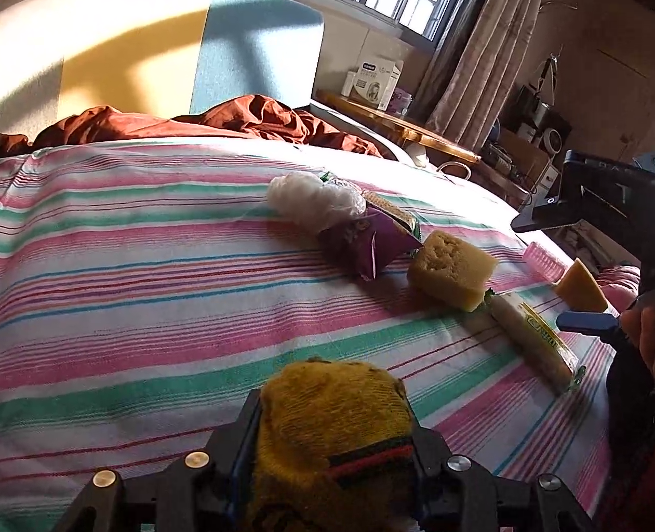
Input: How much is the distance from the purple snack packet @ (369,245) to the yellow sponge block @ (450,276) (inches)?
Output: 2.4 inches
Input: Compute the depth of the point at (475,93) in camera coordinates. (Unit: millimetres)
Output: 1376 millimetres
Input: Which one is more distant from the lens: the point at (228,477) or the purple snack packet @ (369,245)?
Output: the purple snack packet @ (369,245)
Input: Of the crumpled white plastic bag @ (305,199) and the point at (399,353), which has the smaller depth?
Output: the point at (399,353)
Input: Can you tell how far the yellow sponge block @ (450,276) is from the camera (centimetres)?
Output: 21.1 centimetres
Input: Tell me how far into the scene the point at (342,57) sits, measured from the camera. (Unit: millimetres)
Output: 1190 millimetres
